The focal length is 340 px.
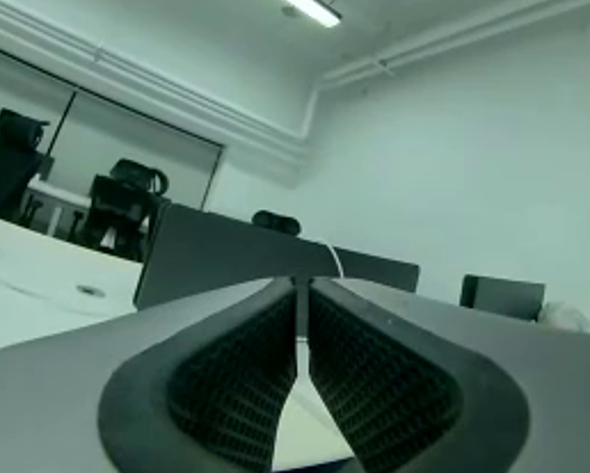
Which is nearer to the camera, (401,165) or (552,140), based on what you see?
(552,140)

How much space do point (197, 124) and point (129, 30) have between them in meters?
1.229

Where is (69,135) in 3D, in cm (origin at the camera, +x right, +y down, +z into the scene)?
(-237.9, -90.6, 315.4)

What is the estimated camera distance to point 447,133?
2.698 meters

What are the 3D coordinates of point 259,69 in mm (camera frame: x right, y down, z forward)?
(-417, -1869, 3578)

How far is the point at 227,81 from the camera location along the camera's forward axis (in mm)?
3415

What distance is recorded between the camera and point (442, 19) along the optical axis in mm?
2754

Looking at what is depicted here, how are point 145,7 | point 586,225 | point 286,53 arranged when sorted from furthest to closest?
point 286,53 → point 145,7 → point 586,225

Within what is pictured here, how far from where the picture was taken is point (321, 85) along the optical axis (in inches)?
151.04

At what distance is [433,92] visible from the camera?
9.376 ft

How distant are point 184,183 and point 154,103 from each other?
993 millimetres

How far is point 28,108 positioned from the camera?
9.464ft

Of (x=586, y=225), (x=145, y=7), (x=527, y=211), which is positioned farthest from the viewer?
(x=145, y=7)

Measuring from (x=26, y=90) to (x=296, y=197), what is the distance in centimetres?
327.6

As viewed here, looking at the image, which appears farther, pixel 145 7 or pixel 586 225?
pixel 145 7

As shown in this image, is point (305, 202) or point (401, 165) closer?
point (401, 165)

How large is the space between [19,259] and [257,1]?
11.238 feet

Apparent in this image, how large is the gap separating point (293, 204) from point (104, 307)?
361.0 cm

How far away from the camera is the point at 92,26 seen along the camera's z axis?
2.614 meters

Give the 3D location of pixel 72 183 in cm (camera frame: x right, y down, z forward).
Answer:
(-230.9, -41.2, 324.2)

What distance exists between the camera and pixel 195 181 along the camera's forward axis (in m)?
3.914

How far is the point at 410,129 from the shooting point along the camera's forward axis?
302.3cm

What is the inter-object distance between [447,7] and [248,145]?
102.49 inches
